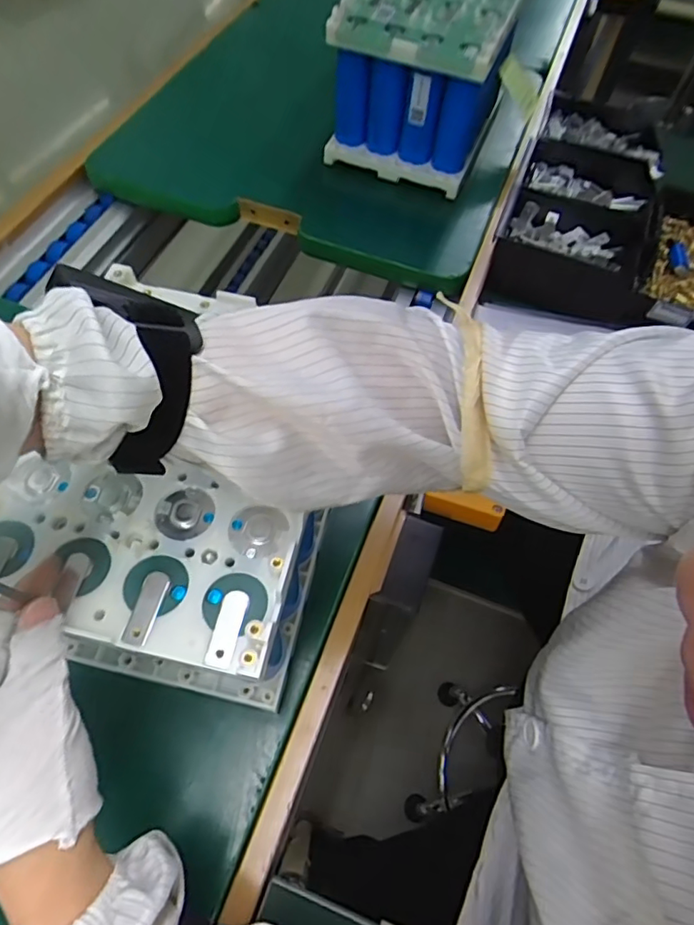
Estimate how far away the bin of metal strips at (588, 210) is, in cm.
70.4
